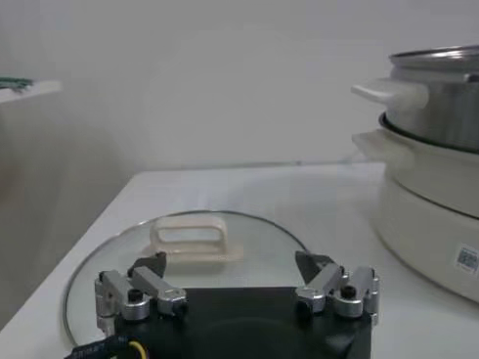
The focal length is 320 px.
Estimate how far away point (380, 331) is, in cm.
28.2
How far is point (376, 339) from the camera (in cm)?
27.5
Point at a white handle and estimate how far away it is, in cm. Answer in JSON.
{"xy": [404, 96], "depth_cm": 29.3}
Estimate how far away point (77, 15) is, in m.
0.606
